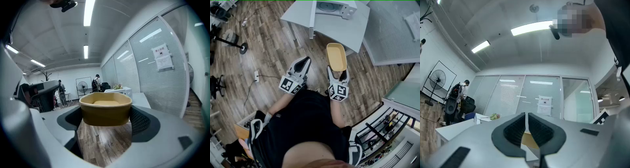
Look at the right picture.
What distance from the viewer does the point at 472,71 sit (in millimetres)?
3311

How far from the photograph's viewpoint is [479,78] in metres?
3.10

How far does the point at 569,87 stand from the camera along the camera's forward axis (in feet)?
4.97

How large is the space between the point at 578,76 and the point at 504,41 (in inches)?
133.21

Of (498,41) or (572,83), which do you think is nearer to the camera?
(572,83)

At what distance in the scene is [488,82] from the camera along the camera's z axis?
253.8cm

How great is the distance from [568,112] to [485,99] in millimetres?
2847

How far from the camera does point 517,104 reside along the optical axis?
1.64 meters

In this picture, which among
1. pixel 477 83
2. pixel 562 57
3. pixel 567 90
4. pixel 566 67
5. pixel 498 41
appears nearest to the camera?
pixel 567 90

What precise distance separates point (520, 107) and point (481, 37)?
391.4cm

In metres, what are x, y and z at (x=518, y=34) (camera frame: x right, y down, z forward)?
(-0.192, -1.376, 1.346)

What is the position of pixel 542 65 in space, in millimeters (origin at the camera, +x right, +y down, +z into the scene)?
(650, -675, 2075)

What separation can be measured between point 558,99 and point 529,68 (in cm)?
145.7

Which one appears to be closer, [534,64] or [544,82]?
[544,82]

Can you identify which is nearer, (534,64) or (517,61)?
(534,64)

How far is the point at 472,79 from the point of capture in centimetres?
331.1

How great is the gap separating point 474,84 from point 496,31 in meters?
3.13

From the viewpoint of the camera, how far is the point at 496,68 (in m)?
2.86

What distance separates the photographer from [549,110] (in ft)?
4.38

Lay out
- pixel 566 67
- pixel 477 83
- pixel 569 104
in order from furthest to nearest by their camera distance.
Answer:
1. pixel 477 83
2. pixel 566 67
3. pixel 569 104

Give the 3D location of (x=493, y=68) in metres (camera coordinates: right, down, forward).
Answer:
(-1.763, -0.875, 3.005)

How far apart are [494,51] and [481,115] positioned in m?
3.50

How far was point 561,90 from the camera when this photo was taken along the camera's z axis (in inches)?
58.13
